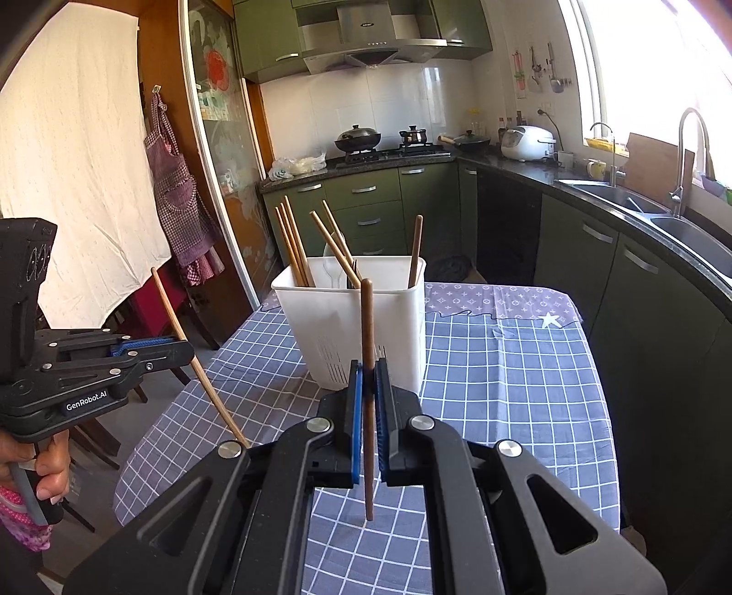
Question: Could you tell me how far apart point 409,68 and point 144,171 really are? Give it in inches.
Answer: It's about 78.7 in.

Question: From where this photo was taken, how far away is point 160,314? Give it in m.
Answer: It's roughly 1.132 m from the lens.

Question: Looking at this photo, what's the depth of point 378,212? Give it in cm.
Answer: Somewhere near 177.6 cm.

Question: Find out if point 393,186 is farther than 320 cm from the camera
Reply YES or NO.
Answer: NO

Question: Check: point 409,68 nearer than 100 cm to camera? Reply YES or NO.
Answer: NO

